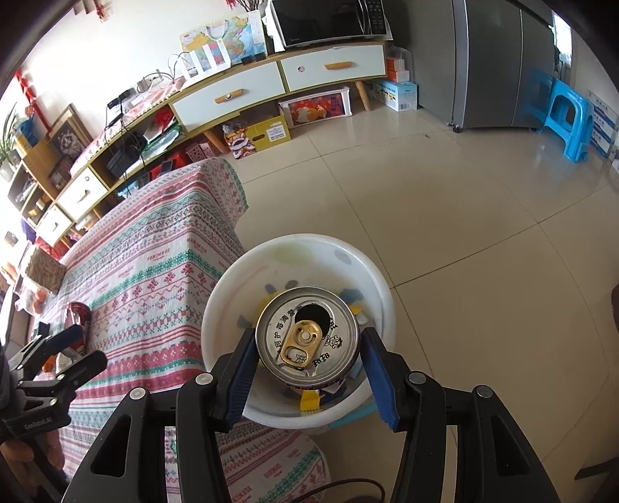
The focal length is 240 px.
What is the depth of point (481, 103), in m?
0.627
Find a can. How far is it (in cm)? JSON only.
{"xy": [306, 331], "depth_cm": 11.0}
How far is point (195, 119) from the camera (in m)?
0.789
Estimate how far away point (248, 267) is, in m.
0.257
